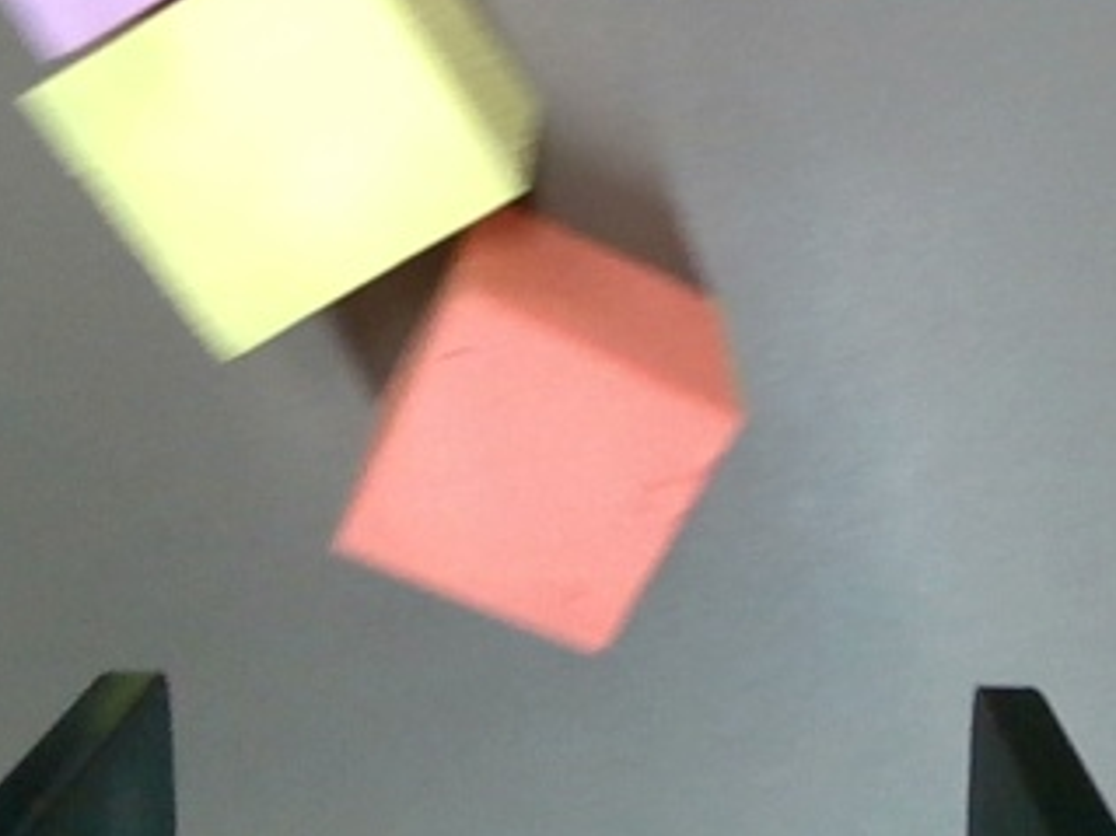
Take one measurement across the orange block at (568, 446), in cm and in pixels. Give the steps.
Physical size ≈ 6.3 cm
Edges: (404, 364), (692, 508)
Size in pixels = √((692 − 404)² + (508 − 364)²) = 322 px
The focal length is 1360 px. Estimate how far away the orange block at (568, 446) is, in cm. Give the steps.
Distance = focal length × physical size ÷ size in pixels = 1360 × 6.3 ÷ 322 = 26.6 cm
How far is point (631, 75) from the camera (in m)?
0.299
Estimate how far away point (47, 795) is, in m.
0.121
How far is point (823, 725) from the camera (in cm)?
36.4
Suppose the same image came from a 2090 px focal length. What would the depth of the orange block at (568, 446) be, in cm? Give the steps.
Distance = focal length × physical size ÷ size in pixels = 2090 × 6.3 ÷ 322 = 40.9 cm
